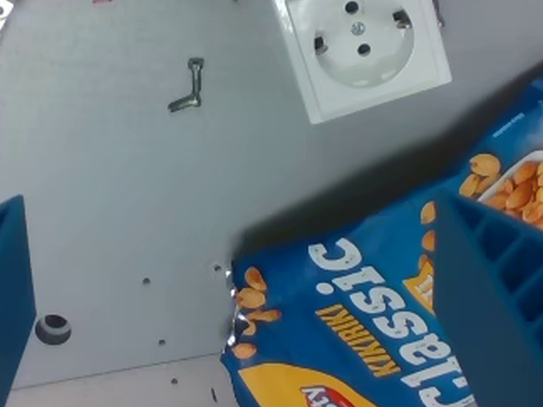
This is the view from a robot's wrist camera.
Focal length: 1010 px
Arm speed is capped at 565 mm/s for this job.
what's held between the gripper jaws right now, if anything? nothing
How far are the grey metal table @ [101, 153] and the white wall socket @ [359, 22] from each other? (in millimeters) About 184 millimeters.
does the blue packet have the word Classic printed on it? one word yes
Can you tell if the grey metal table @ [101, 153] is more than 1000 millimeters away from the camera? no
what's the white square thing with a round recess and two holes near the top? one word socket
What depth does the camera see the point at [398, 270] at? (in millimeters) That's 598 millimeters.
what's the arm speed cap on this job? 565 mm/s
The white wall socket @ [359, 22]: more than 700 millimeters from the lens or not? no
